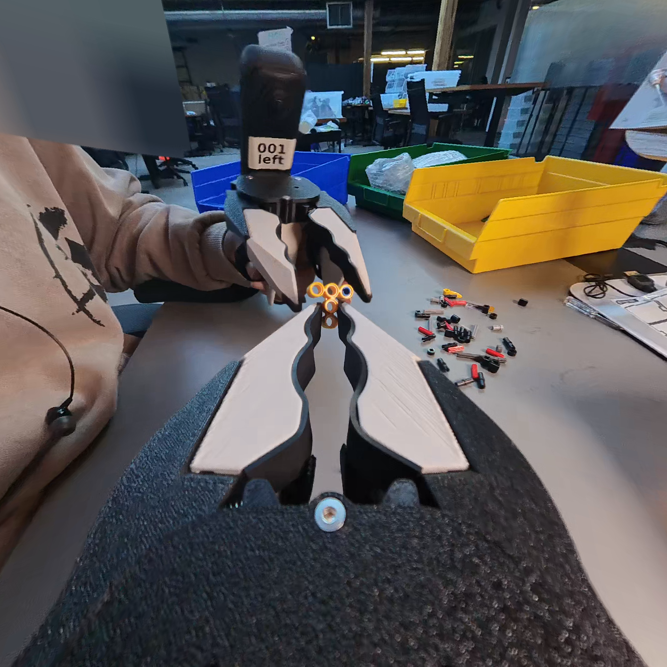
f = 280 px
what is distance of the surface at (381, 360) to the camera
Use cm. 9.6 centimetres
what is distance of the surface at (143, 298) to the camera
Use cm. 36.3 centimetres
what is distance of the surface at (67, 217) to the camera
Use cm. 24.9 centimetres
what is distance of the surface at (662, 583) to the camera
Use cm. 14.3 centimetres
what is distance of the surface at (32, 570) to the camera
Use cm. 15.6 centimetres
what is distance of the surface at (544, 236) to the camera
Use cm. 38.0 centimetres
